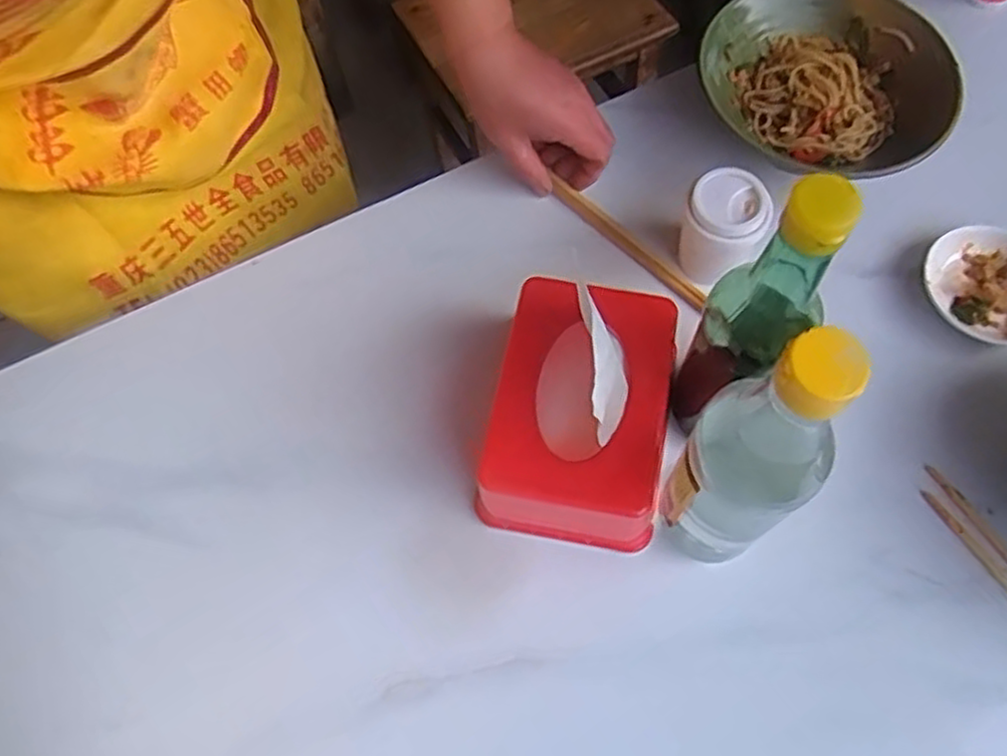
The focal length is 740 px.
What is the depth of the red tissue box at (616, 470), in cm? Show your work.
Opposite edges: (598, 286), (557, 540)
Physical size ≈ 16.4 cm
Size in the image = √((598 - 557)² + (540 - 286)²) = 257 px
Distance = focal length · physical size / size in the image = 740 · 16.4 / 257 = 47.2 cm
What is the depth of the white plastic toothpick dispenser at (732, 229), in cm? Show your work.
Opposite edges: (707, 172), (707, 292)
Physical size ≈ 8.5 cm
Size in the image = 292 - 172 = 120 px
Distance = focal length · physical size / size in the image = 740 · 8.5 / 120 = 52.4 cm
